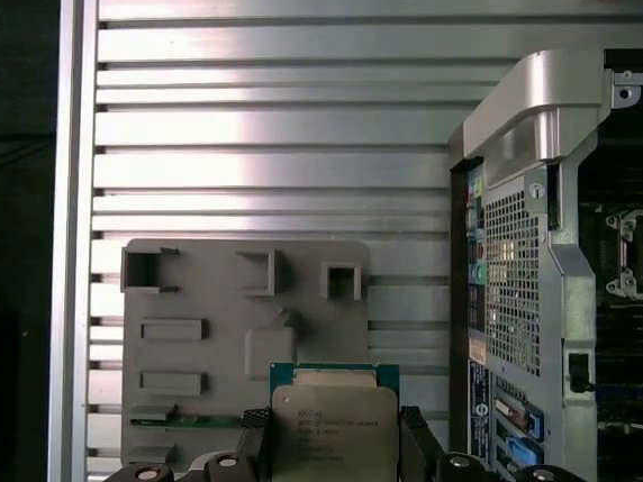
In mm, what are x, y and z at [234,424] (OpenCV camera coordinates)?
(-74, 155, 371)

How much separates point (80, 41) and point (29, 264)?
1058 millimetres

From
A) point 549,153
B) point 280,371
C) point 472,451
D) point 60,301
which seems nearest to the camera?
point 280,371

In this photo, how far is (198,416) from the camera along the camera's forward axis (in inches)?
15.04

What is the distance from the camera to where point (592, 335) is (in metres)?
0.227

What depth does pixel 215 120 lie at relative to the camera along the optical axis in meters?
0.412

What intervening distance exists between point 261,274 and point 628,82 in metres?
0.288

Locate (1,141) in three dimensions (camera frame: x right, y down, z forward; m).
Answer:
(-0.779, -0.244, 1.057)

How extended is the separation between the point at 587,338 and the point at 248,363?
18.0 cm

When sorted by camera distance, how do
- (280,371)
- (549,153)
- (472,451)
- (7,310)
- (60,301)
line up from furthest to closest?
(7,310)
(60,301)
(472,451)
(549,153)
(280,371)

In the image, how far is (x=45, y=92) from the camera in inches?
50.92

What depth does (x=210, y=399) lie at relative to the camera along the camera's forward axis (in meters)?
0.388

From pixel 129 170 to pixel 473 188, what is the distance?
1.008 feet

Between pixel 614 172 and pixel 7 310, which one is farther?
pixel 7 310

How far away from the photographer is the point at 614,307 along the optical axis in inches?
14.76

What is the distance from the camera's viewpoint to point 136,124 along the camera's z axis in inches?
16.26

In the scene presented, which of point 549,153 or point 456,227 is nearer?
point 549,153

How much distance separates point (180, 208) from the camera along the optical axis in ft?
1.338

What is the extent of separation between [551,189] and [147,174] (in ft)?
1.087

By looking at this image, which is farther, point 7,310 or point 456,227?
point 7,310

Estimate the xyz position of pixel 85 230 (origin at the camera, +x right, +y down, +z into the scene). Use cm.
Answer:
(-21.9, -0.9, 40.6)

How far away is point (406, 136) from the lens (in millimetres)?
409

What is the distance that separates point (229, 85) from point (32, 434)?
50.31 inches
